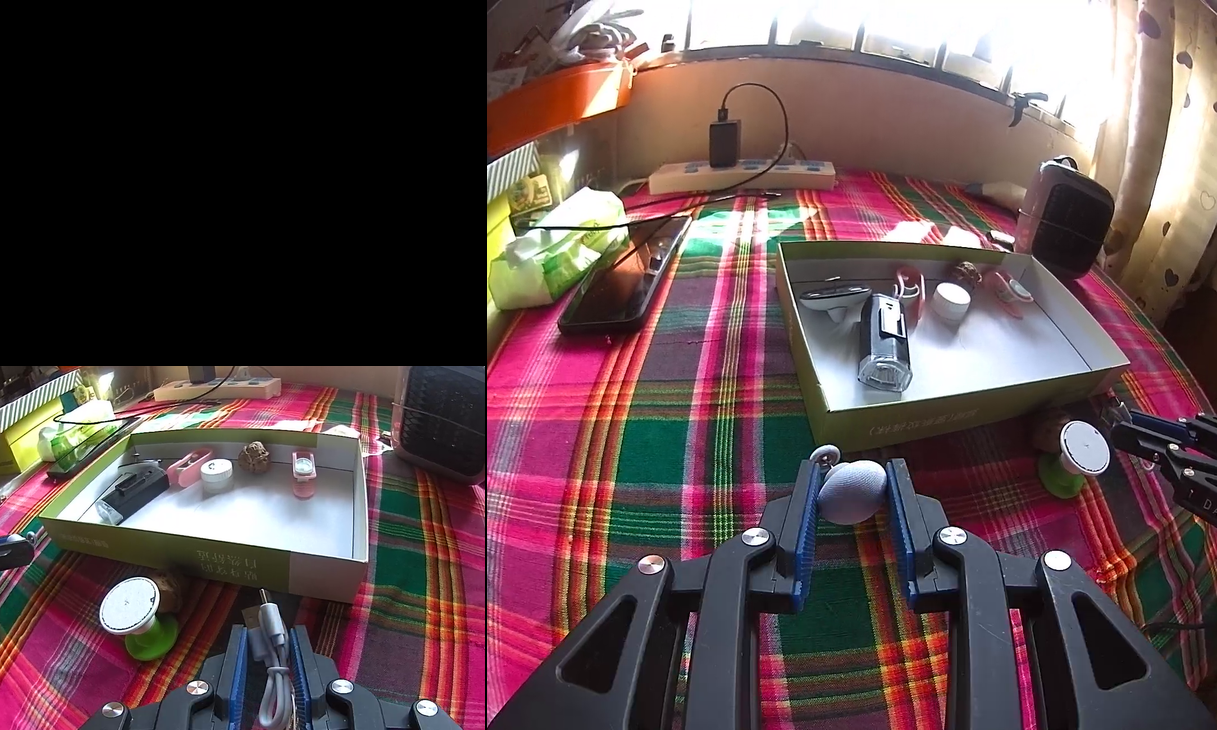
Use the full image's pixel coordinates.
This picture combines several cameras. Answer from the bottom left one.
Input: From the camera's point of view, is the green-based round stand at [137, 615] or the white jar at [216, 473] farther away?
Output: The white jar
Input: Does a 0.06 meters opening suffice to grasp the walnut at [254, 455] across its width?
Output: Yes
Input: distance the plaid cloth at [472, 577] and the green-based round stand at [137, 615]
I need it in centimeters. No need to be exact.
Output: 21 centimeters
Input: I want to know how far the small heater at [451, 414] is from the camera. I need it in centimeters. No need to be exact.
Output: 19 centimeters
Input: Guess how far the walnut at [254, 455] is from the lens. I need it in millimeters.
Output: 222 millimeters
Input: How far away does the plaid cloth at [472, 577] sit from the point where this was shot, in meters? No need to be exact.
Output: 0.16 meters
